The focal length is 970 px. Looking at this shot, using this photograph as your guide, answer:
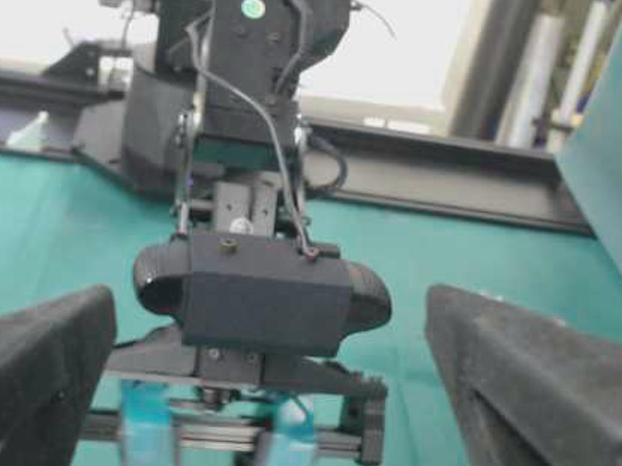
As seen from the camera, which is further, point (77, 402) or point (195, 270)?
point (195, 270)

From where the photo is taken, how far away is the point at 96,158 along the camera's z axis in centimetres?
81.7

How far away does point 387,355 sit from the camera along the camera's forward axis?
2.190ft

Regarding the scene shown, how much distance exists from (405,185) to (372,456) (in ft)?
1.899

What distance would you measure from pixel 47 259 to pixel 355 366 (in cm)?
23.2

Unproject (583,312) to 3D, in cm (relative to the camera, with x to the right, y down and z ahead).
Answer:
(22.0, 6.4, 79.0)

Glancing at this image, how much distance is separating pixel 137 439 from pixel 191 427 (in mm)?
27

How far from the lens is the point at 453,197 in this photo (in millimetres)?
941

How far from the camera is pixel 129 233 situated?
2.454 ft

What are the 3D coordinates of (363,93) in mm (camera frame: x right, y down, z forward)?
(68, -181, 1274)

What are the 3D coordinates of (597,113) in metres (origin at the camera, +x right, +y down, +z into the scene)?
(0.281, -0.118, 0.971)

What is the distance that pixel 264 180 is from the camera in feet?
1.308

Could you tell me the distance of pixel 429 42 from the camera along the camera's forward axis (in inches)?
112.57

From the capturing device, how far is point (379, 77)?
136.0cm

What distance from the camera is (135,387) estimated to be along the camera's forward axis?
1.168 ft

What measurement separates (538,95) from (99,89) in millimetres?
2169

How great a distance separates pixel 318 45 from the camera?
1.326ft

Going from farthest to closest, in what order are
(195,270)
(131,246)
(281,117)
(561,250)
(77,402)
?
(561,250) > (131,246) > (281,117) > (195,270) > (77,402)

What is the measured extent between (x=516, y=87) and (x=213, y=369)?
2737 mm

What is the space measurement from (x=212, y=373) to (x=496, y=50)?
8.557ft

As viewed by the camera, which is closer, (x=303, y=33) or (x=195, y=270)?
(x=195, y=270)

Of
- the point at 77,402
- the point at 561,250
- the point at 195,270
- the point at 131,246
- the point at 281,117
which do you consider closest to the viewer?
the point at 77,402
